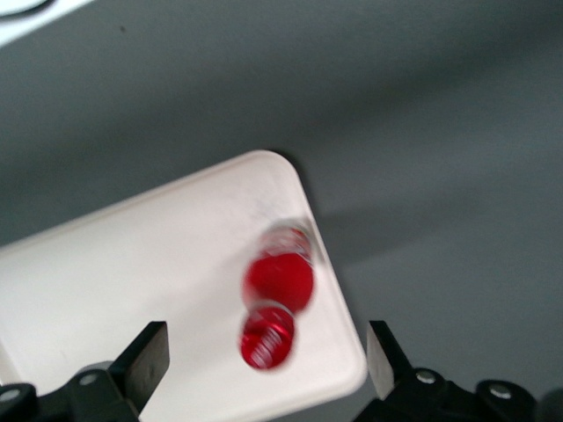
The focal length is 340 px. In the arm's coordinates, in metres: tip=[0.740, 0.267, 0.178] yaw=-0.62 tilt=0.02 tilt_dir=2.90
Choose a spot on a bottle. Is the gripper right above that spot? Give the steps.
Bottle: at (278, 276)
Where the gripper would land: (272, 281)
Error right in the image ≈ 0.004 m
Error up in the image ≈ 0.002 m
Image right, in the arm's axes = (cos(yaw), sin(yaw)) = (cos(-0.62), sin(-0.62)) = (0.814, -0.581)
Image up, in the arm's axes = (-sin(yaw), cos(yaw)) = (0.581, 0.814)
Move = error right × image right + error up × image up = 0.004 × (0.814, -0.581) + 0.002 × (0.581, 0.814) = (0.004, -0.001) m
Goal = tip + move = (0.740, 0.267) + (0.004, -0.001) = (0.744, 0.266) m
Distance to move = √(0.004² + (-0.001)²) = 0.004 m
Lined up (within 0.02 m)? 0.004 < 0.02, so yes
